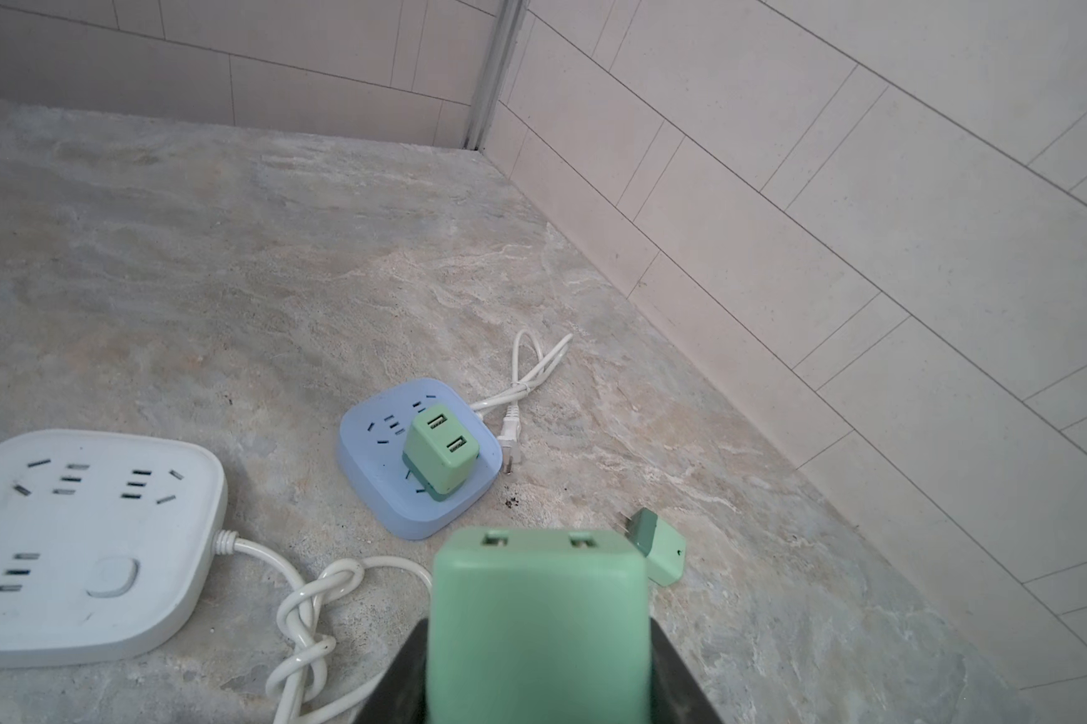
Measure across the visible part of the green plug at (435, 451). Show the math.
Real size ≈ 4.3 cm
Edges: (413, 470), (464, 428)
Size in pixels = √((464 - 413)² + (470 - 428)²) = 66 px
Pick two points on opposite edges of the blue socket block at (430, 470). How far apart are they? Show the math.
Real size ≈ 10.0 cm
Edges: (369, 399), (464, 510)
Size in pixels = √((464 - 369)² + (510 - 399)²) = 146 px
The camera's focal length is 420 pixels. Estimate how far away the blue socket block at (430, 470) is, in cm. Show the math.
Depth = focal length · real size / size in pixels = 420 · 10.0 / 146 = 28.8 cm
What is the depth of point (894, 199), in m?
0.441
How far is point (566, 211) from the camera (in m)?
0.704
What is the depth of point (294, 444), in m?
0.291
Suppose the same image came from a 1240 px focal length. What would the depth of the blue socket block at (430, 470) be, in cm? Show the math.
Depth = focal length · real size / size in pixels = 1240 · 10.0 / 146 = 84.9 cm
